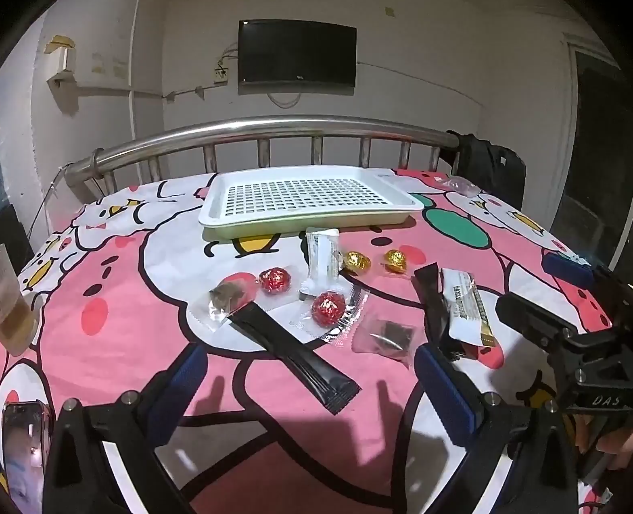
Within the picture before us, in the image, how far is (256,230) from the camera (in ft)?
0.99

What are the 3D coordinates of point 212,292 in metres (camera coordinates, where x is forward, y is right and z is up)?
(0.203, -0.092, -0.030)

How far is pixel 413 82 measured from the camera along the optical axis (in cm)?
148.1

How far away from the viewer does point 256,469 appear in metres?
0.10

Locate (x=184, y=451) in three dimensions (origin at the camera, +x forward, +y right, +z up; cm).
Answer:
(9.8, -7.9, -11.5)

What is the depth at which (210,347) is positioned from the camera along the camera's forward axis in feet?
0.56

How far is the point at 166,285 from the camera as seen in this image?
0.22 m

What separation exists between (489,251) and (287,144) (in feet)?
4.90

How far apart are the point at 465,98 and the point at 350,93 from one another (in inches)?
46.91

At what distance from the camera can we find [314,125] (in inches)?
22.25

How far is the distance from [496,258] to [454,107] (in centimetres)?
214.0

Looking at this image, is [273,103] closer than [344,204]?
No

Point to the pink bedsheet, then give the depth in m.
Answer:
(113,318), 0.173 m

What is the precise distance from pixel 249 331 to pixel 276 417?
0.07 metres

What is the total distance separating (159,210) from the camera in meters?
0.38

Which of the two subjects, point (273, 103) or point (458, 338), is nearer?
point (458, 338)

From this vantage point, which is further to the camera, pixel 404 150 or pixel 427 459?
pixel 404 150

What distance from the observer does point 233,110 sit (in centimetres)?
132.1
